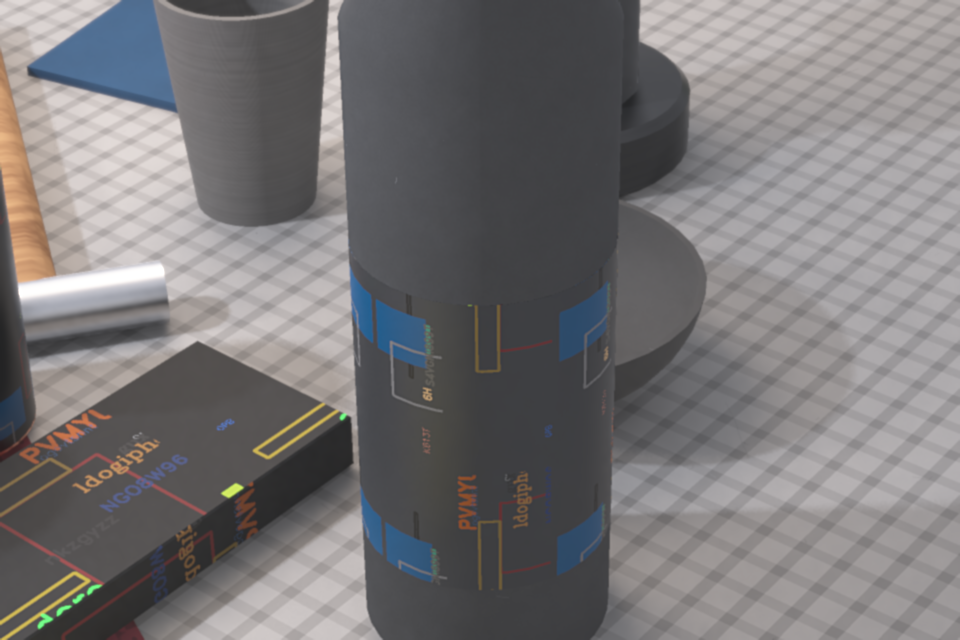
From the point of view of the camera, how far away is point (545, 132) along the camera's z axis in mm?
687

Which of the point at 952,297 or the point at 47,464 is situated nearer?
the point at 47,464

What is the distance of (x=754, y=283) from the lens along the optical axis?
1.009 meters

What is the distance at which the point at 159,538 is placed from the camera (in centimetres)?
82.8

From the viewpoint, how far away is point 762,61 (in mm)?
1182

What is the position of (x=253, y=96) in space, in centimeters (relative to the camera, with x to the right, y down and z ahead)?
(-9.9, -9.7, 100.7)

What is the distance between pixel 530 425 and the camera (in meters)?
0.744

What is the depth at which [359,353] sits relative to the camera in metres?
0.759

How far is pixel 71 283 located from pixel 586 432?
294 millimetres

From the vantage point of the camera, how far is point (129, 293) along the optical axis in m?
0.967

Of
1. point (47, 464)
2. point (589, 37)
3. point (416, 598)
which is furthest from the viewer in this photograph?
point (47, 464)

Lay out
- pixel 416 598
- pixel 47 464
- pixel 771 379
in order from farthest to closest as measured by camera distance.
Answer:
pixel 771 379 → pixel 47 464 → pixel 416 598

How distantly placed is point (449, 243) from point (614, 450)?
227 millimetres

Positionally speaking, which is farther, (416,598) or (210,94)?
(210,94)

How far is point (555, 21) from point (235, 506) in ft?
0.851

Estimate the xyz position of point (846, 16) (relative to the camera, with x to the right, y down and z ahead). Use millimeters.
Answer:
(194, -161, 1224)

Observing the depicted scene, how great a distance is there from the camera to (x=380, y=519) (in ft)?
2.580

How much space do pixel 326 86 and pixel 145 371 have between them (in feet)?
0.841

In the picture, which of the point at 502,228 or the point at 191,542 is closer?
the point at 502,228

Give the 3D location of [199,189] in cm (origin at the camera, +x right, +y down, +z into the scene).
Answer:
(-12.8, -6.0, 105.5)

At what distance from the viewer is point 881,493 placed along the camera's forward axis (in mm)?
885

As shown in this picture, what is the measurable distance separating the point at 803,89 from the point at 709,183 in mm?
107

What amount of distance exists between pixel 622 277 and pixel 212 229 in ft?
0.648
